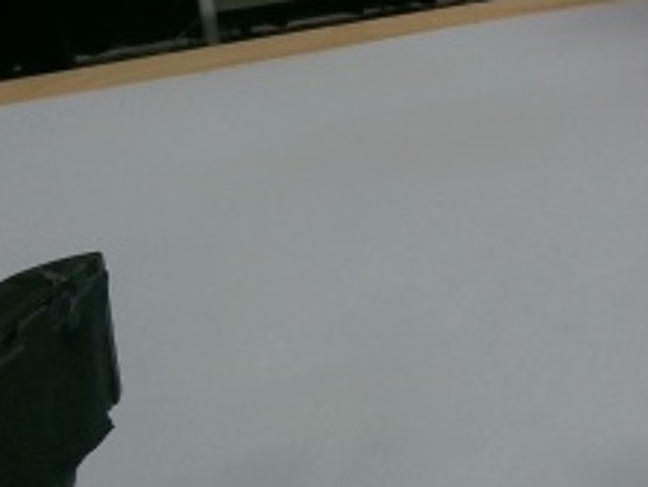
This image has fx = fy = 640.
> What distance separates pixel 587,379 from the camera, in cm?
roughly 19.9cm
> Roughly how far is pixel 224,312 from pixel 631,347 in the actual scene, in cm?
roughly 14.5cm
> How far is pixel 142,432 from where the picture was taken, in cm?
roughly 19.8cm
